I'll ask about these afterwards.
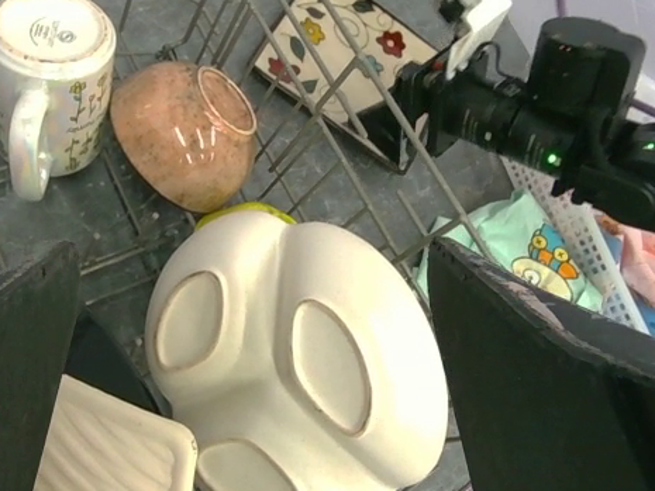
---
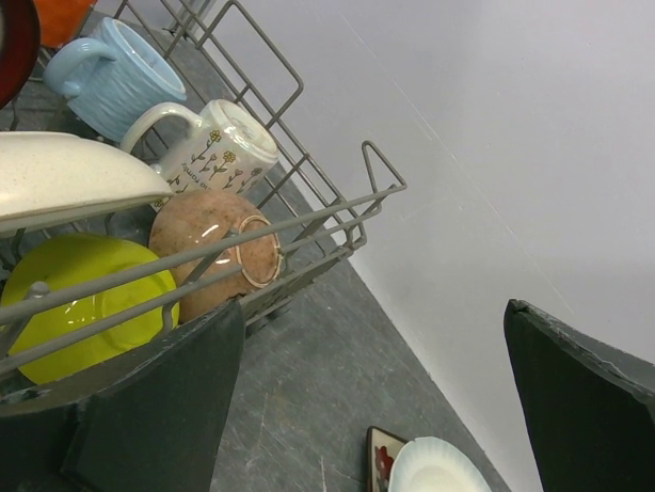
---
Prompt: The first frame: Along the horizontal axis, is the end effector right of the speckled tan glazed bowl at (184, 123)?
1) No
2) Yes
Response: 2

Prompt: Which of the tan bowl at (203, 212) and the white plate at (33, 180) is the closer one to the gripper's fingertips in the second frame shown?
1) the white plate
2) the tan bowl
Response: 1

